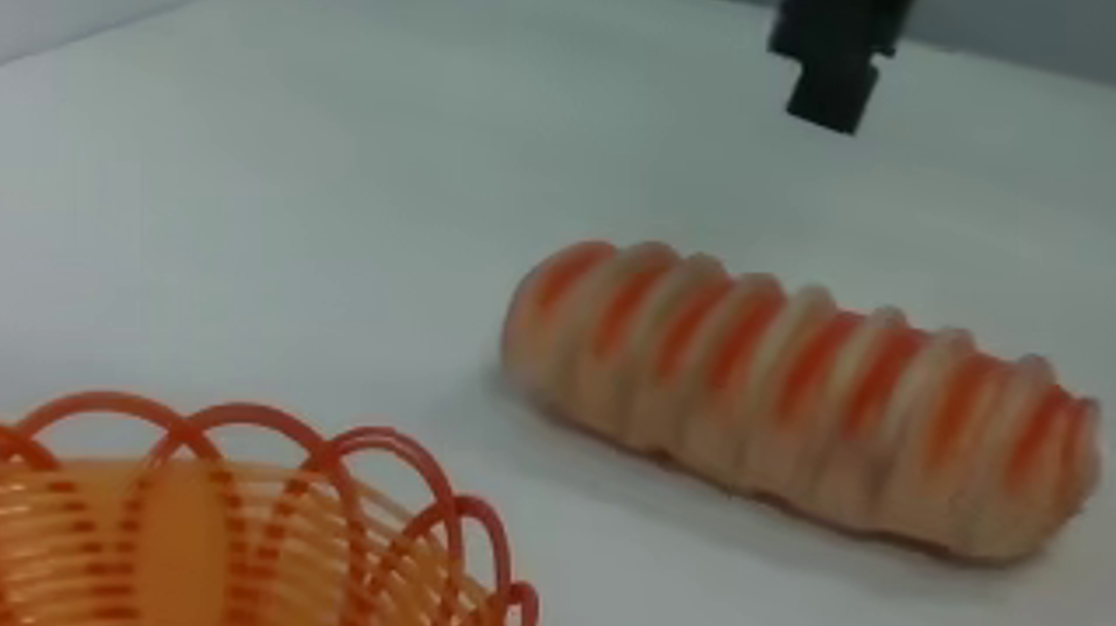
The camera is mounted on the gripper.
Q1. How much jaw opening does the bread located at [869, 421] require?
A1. About 5.3 centimeters, judging by the image.

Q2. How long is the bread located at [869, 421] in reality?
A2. Roughly 14.3 centimeters at its longest.

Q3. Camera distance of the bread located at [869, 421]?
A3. It's roughly 48.2 centimeters from the lens.

